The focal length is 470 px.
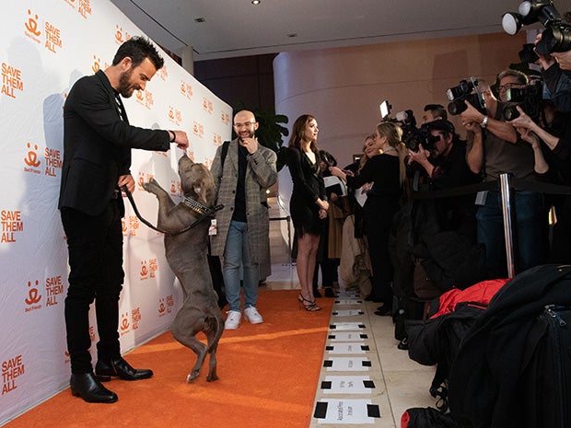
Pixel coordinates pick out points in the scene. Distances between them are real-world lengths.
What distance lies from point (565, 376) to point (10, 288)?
7.28 feet

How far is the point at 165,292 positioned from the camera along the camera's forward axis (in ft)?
12.7

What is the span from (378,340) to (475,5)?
14.0ft

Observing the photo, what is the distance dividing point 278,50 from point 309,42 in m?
0.48

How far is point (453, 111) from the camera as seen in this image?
275 centimetres

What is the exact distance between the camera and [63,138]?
2593 millimetres

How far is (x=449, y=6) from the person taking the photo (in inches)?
214

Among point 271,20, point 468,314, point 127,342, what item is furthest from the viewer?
point 271,20

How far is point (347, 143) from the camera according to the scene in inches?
414

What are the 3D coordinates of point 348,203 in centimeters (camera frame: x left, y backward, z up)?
(-68, -508, 11)

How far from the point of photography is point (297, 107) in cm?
1105

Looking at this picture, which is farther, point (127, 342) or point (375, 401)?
point (127, 342)

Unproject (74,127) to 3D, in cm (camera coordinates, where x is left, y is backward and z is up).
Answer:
(106, -236, 43)

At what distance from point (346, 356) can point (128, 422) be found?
136cm

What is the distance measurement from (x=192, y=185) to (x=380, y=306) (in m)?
2.27

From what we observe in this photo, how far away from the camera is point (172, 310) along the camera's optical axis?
4015 mm

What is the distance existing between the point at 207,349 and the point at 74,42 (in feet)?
6.29

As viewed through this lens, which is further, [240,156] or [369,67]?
[369,67]

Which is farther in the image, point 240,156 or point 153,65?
point 240,156

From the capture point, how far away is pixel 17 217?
88.1 inches

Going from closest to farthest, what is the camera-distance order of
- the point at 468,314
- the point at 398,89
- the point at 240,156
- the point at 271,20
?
the point at 468,314, the point at 240,156, the point at 271,20, the point at 398,89

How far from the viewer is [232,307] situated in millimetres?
3898

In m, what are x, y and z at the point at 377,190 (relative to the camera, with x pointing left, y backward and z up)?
(-0.79, -4.02, 0.20)
